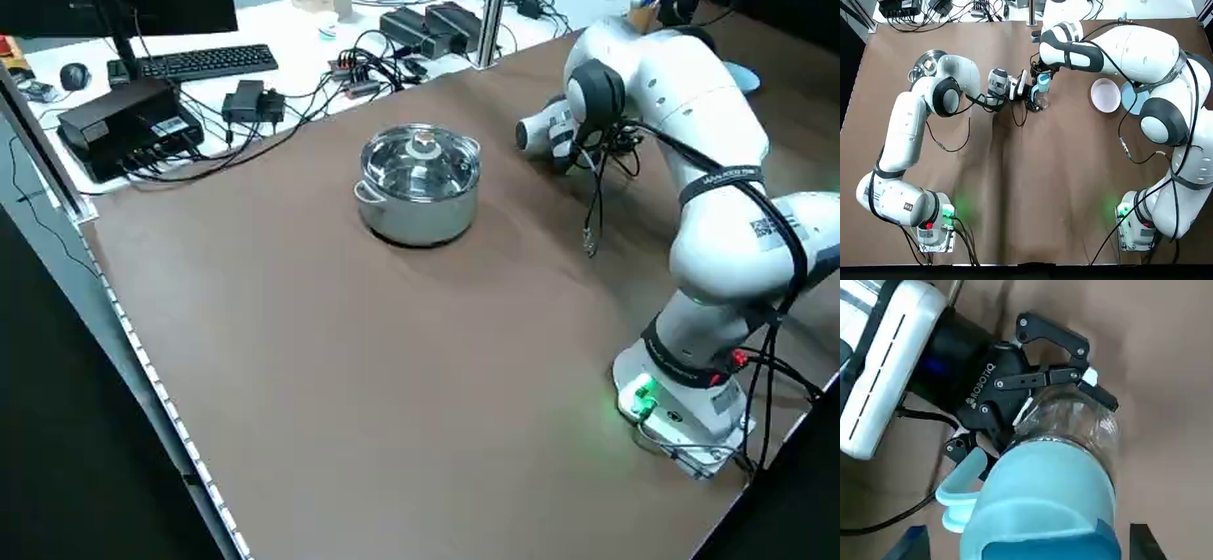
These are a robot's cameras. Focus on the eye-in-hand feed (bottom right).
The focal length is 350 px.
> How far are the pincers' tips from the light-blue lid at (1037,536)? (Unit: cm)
3.0 centimetres
